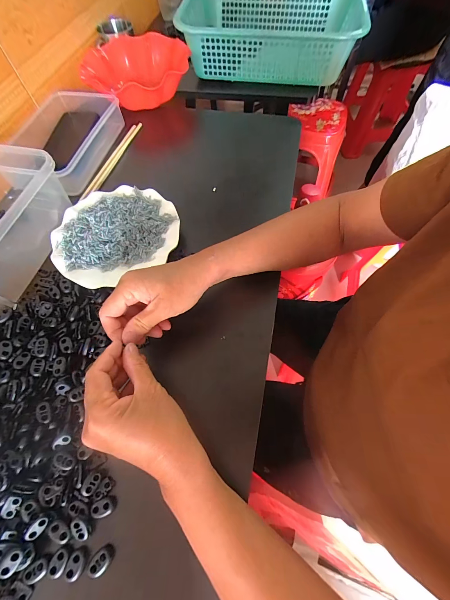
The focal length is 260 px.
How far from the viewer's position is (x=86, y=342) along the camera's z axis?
32.0 centimetres

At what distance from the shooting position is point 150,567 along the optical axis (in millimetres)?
240

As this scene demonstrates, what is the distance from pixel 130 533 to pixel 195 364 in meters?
0.194

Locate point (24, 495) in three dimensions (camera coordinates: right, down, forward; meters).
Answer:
(-0.188, 0.183, 0.247)

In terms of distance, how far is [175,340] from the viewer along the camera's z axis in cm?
38.5

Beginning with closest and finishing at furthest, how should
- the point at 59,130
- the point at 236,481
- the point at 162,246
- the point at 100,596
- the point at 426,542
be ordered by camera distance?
the point at 426,542 → the point at 100,596 → the point at 236,481 → the point at 162,246 → the point at 59,130

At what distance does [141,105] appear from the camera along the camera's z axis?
1.838ft

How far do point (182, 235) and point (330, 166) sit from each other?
1.045m

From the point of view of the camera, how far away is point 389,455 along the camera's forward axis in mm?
216

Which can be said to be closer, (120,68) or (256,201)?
(256,201)

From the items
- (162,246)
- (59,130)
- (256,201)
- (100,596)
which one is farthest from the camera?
(59,130)

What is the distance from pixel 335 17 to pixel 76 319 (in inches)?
35.47

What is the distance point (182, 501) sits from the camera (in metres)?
0.212

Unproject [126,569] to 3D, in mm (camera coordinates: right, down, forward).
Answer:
(-90, 245, 240)

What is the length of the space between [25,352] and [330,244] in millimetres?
394

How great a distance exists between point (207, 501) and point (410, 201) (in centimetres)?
32.8

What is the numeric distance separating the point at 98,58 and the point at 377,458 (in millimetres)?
886

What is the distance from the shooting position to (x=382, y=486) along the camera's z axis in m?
0.213

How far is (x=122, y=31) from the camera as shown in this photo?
25.05 inches

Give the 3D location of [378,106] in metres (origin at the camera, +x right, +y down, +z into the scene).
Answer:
(0.864, -1.088, 1.484)

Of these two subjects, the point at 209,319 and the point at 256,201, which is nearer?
the point at 209,319

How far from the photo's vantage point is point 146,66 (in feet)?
2.130

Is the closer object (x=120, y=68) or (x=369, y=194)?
(x=369, y=194)
